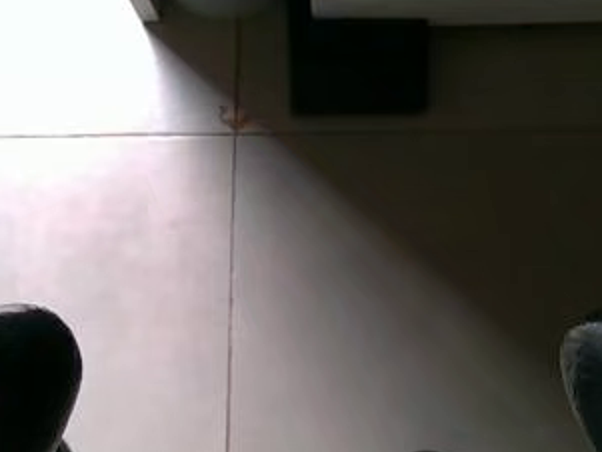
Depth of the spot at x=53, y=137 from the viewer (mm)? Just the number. 699
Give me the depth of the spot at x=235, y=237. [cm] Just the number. 66.3
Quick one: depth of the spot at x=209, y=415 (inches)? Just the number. 24.9
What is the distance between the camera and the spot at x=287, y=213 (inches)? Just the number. 26.1
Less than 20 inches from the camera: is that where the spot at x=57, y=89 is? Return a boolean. False
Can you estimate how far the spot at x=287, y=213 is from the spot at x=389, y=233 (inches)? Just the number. 3.3
